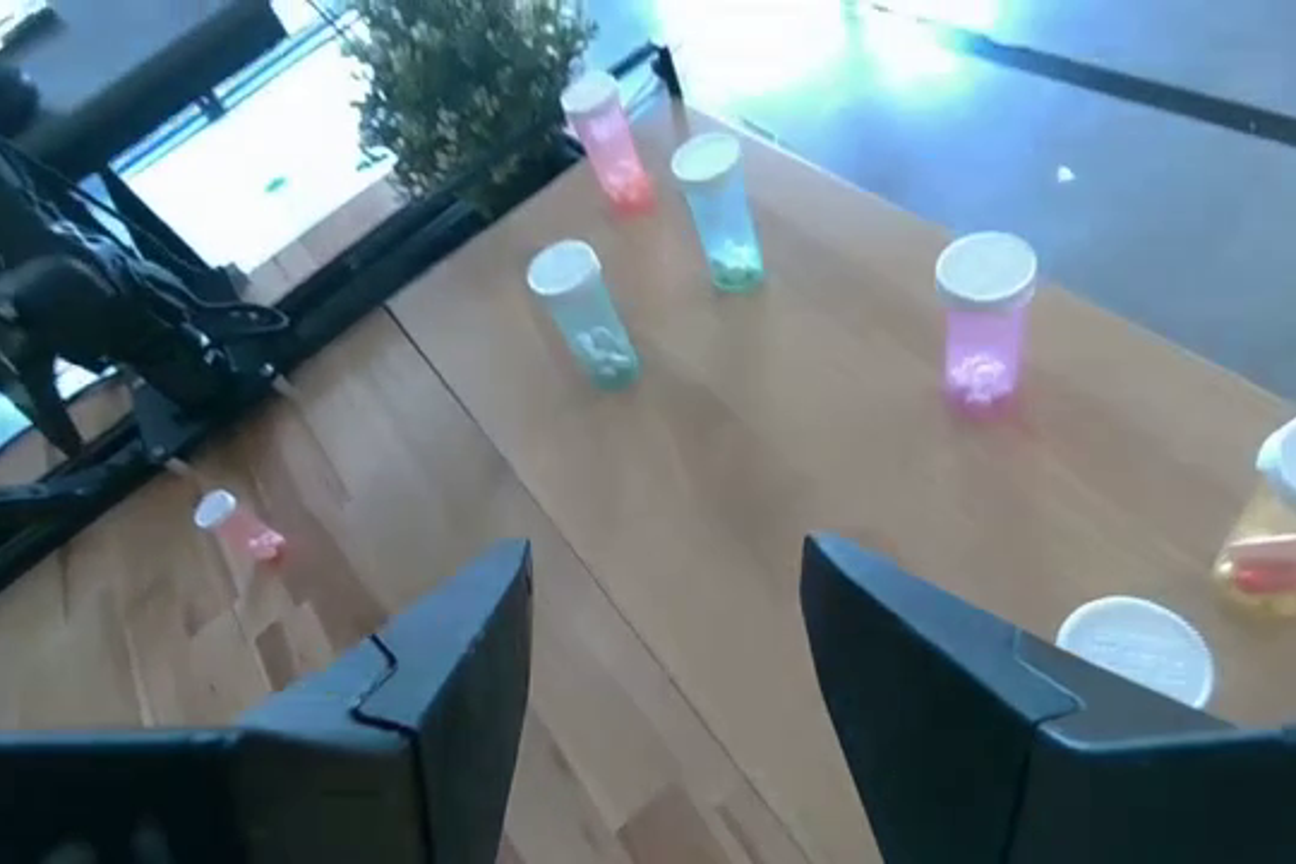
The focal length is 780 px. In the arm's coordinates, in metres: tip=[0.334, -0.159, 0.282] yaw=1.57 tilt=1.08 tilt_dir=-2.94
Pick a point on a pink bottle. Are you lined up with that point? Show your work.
Pink bottle: pixel (594, 104)
Spot straight below the gripper: (824, 807)
Offset right in the image ≈ -0.042 m
Offset up in the image ≈ 0.273 m
Image right, in the arm's axes = (cos(yaw), sin(yaw)) = (cos(1.57), sin(1.57)) = (0.001, 1.000)
Image up, in the arm's axes = (-sin(yaw), cos(yaw)) = (-1.000, 0.001)
Move = offset right × image right + offset up × image up = -0.042 × (0.001, 1.000) + 0.273 × (-1.000, 0.001) = (-0.273, -0.042) m
Target = tip + move = (0.334, -0.159) + (-0.273, -0.042) = (0.061, -0.201) m
Length of the move = √((-0.273)² + (-0.042)²) = 0.276 m
Lined up (within 0.02 m)? 0.276 ≥ 0.02, so no
